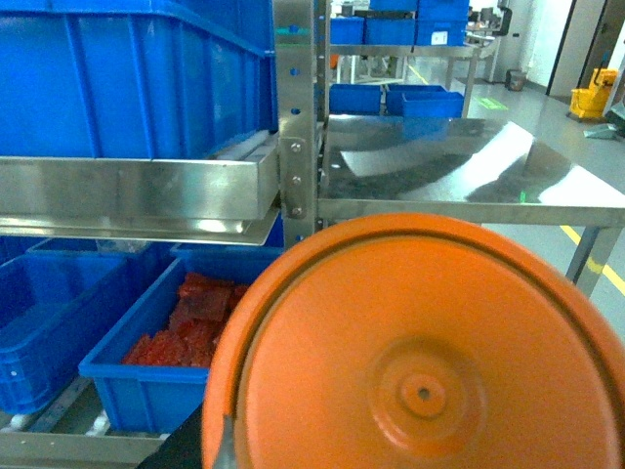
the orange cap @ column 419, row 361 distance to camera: 5.6 inches
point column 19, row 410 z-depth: 31.5 inches
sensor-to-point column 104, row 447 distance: 29.6 inches
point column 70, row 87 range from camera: 16.6 inches
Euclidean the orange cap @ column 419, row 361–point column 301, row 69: 18.2 inches
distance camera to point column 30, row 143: 17.7 inches
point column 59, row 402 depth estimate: 32.2 inches
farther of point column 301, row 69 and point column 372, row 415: point column 301, row 69
